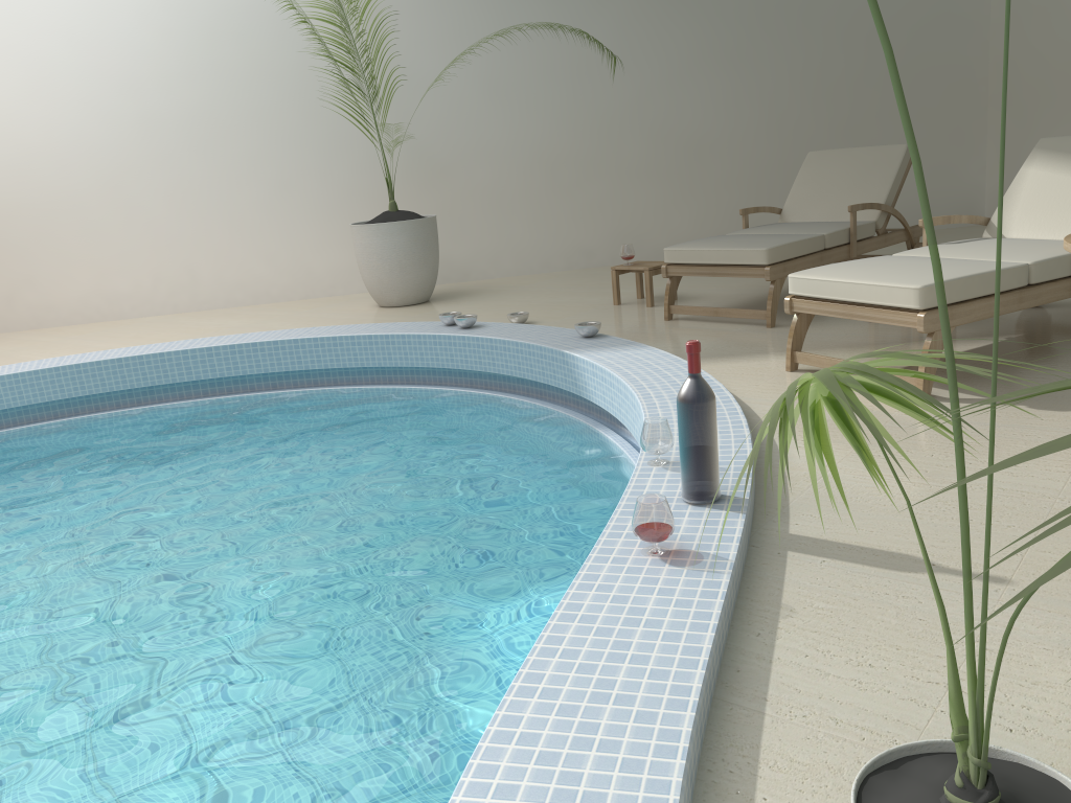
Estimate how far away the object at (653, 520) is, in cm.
219.5
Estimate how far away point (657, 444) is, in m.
2.76
